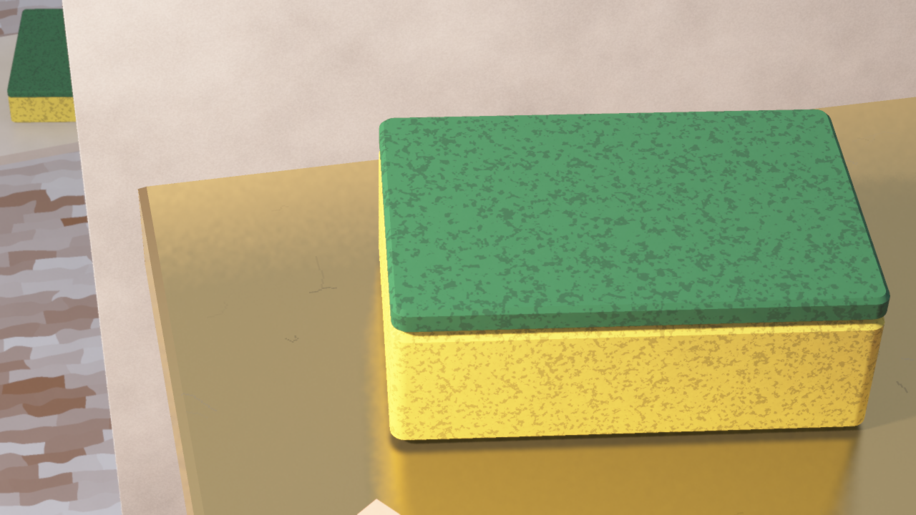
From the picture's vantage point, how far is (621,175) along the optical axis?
1.476ft

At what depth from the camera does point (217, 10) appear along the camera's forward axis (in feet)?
2.21

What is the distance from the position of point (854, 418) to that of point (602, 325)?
62mm

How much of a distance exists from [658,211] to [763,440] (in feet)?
0.17

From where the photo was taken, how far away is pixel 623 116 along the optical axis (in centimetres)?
46.6

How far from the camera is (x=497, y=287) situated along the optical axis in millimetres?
421

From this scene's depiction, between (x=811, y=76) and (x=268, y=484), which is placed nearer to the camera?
(x=268, y=484)

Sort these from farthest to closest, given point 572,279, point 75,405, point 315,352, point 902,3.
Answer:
point 75,405 → point 902,3 → point 315,352 → point 572,279

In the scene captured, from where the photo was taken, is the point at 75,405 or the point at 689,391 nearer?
the point at 689,391

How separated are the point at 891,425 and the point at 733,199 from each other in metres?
0.06

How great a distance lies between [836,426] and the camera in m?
0.44

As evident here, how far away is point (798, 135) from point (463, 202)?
7.8cm

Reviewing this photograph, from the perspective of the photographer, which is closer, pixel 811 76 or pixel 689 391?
pixel 689 391

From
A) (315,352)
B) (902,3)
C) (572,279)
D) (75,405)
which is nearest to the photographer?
(572,279)

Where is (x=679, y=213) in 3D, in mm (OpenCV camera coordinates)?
(47, -9, 440)

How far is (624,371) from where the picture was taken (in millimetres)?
429

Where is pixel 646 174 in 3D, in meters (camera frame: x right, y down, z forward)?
(0.041, -0.018, 0.450)

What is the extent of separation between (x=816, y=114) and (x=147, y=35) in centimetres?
27.6

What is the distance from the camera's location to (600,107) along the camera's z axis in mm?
734

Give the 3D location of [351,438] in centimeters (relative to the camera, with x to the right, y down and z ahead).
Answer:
(-2.2, 3.8, 44.0)

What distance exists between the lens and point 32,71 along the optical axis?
155.0 cm

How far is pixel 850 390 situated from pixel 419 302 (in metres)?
0.09

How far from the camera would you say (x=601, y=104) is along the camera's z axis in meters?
0.73
